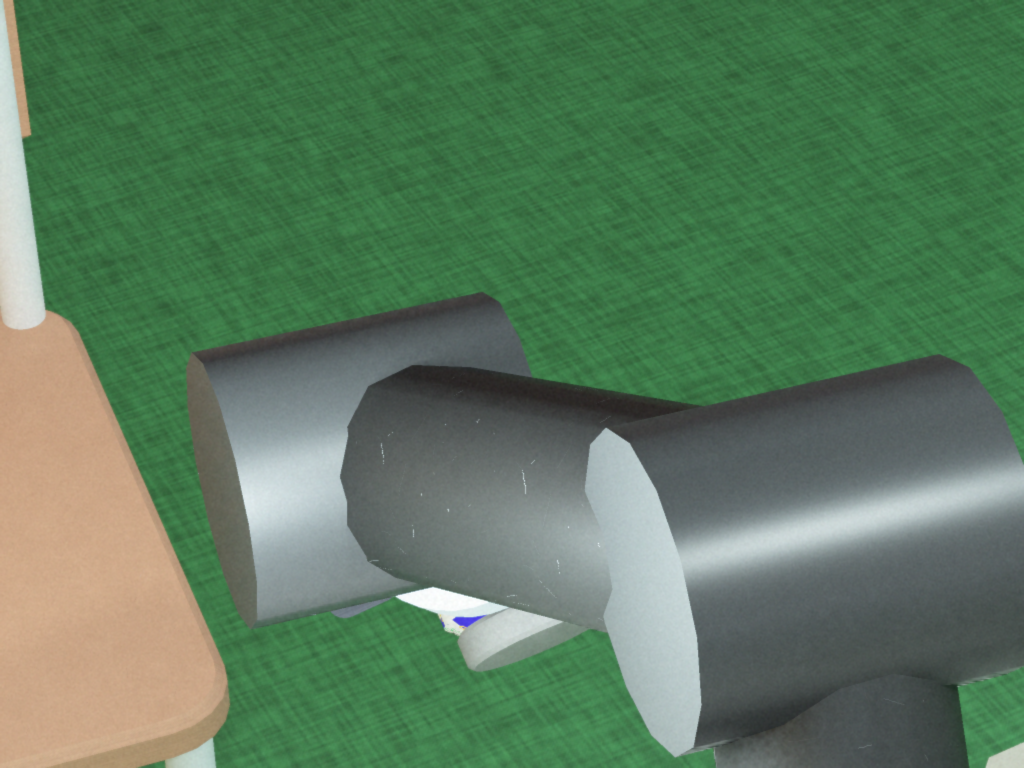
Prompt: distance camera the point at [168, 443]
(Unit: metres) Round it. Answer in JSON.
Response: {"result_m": 2.6}

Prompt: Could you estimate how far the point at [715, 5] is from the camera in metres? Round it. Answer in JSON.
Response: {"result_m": 3.2}

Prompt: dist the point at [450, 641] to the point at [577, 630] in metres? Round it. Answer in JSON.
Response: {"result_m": 1.2}

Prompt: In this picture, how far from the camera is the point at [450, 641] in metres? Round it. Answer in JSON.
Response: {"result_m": 2.4}

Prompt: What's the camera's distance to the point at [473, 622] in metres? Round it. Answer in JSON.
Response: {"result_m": 1.2}

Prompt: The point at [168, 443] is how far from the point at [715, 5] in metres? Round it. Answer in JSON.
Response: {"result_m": 0.9}

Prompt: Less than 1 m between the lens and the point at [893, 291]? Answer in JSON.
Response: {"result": false}

